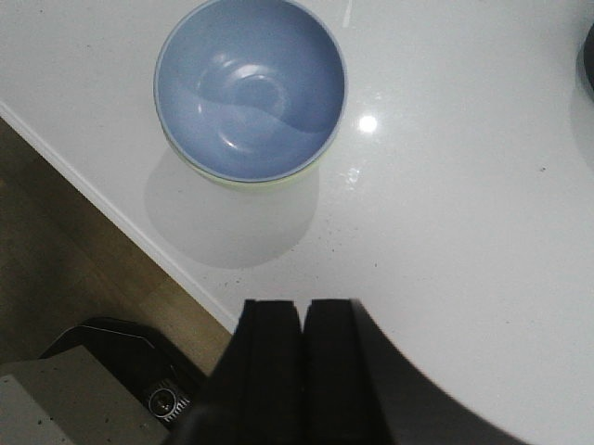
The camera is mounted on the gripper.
What's the 3D distance point (443,49) to point (16,179) in centimeters? A rough figure will do. Digits only.
=> 109
Give an estimate of the distance between point (274,89) and point (40,94). (in centimeters) A rough figure will do. Digits only.
=> 20
camera to point (71,16) distance pls
(in centimeters) A rough figure will do. Digits only.
=> 42
point (16,179) vs point (67,110), which is further away
=> point (16,179)
